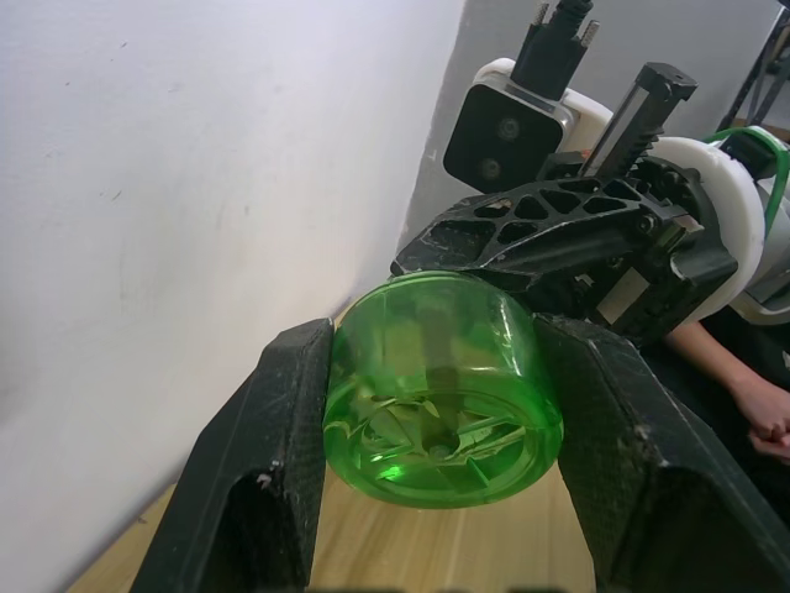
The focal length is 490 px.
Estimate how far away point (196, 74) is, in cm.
23.9
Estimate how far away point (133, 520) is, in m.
0.32
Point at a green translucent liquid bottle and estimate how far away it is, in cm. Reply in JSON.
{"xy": [442, 419], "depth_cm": 8.2}
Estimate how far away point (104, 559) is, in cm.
27.2
